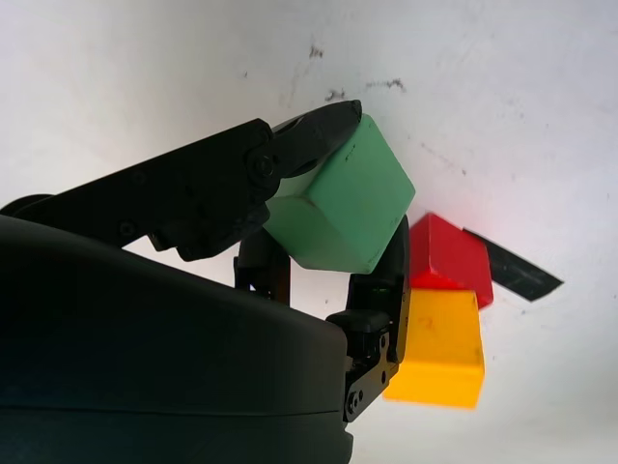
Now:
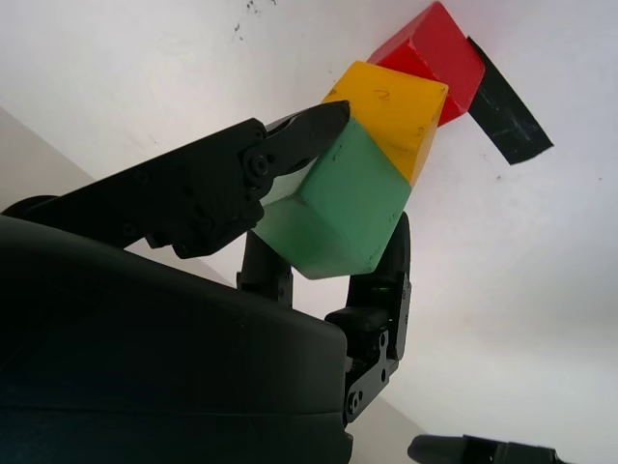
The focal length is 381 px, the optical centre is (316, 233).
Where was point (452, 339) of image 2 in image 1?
[521, 444]
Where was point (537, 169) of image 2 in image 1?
[556, 301]
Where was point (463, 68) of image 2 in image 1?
[472, 261]
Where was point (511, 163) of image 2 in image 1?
[531, 301]
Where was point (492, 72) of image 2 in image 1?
[492, 246]
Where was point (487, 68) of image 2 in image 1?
[487, 245]
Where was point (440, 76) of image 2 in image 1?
[463, 284]
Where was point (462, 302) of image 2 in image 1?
[520, 411]
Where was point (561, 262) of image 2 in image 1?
[606, 362]
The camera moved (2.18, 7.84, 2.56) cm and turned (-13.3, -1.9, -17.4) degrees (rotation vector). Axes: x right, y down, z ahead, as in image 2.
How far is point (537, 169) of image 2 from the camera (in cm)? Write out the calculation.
Match in image 1: (556, 301)
Lens distortion: small
With the camera's turn undone = (556, 301) rotated by (13.3, 1.9, 17.4) degrees = (547, 283)
Shift in y = 283 - 169 = 114 px
Pixels from centre = 283 - 233 = 50 px
Depth = (focal length * move down - pixels from centre * move ahead) / shift = (381 * 7.84 - 50 * 2.56) / 114 = (2987.04 - 128) / 114 = 2859.04 / 114 = 25.1 cm
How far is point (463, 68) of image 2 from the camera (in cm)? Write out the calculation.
Match in image 1: (472, 261)
Lens distortion: small
With the camera's turn undone = (472, 261) rotated by (13.3, 1.9, 17.4) degrees = (484, 221)
Shift in y = 221 - 68 = 153 px
Pixels from centre = 221 - 233 = -12 px
Depth = (focal length * move down - pixels from centre * move ahead) / shift = (381 * 7.84 - (-12) * 2.56) / 153 = (2987.04 - (-30.72)) / 153 = 3017.76 / 153 = 19.7 cm
